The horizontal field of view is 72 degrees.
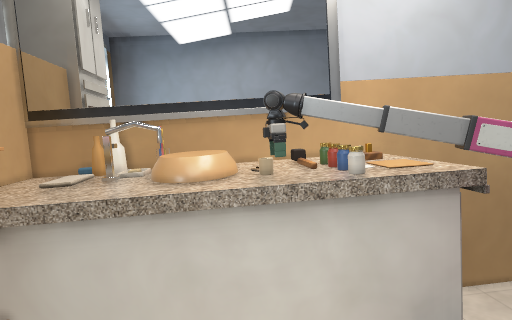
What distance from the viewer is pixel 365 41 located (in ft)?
6.588

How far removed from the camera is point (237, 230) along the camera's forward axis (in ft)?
3.976

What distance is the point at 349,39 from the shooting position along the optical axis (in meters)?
1.997

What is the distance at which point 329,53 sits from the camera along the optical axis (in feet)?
6.500

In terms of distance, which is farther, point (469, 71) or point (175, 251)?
point (469, 71)

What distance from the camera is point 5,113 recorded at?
1.676 m

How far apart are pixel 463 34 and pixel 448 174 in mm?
1292

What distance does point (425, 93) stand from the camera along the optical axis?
2072 mm

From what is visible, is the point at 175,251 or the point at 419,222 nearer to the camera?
the point at 175,251

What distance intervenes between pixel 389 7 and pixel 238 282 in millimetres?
1714

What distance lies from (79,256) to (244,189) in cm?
58.7

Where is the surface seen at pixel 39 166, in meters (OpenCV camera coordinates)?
(-1.146, 0.034, 1.874)

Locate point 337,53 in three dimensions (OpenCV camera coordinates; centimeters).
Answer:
(45.7, -59.8, 198.6)

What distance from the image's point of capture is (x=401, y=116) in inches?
43.65

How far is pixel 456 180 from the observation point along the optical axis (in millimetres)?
1208

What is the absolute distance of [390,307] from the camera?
4.256 ft

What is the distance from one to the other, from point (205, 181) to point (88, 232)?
429 millimetres

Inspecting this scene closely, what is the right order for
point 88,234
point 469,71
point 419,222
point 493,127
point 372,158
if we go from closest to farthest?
point 493,127 < point 88,234 < point 419,222 < point 372,158 < point 469,71

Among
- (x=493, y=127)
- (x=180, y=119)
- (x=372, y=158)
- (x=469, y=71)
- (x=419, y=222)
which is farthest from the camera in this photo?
(x=469, y=71)

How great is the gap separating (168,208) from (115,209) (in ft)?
0.526

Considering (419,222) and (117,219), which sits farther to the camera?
(419,222)

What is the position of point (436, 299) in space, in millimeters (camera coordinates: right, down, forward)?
(671, 518, 1315)

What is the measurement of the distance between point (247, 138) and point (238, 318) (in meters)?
1.004
